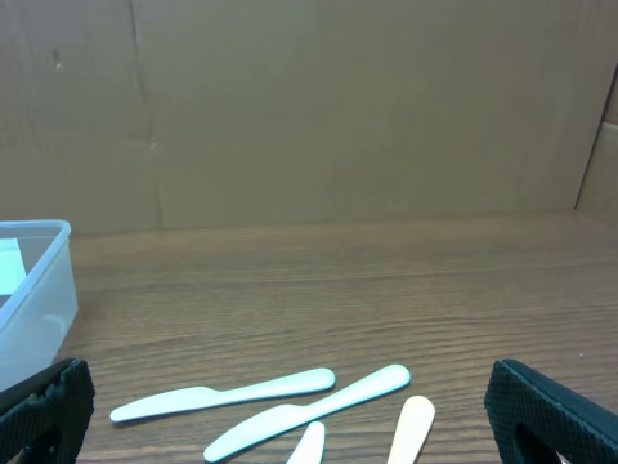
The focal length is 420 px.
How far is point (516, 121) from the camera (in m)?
0.60
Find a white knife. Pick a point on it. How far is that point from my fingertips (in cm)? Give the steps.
Where the fingertips would meet: pixel (282, 383), depth ≈ 9.5 cm
White knife: pixel (191, 398), depth ≈ 32.7 cm
Ahead = object depth - fingertip depth = 32.7 - 9.5 = 23.2 cm
Right of the fingertips ≈ -7.2 cm
Down from the fingertips ≈ 9.8 cm
Total distance = √(ahead² + right² + down²) = √(23.2² + (-7.2)² + 9.8²) = 26.2 cm
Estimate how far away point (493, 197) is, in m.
0.65
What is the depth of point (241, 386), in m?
0.34
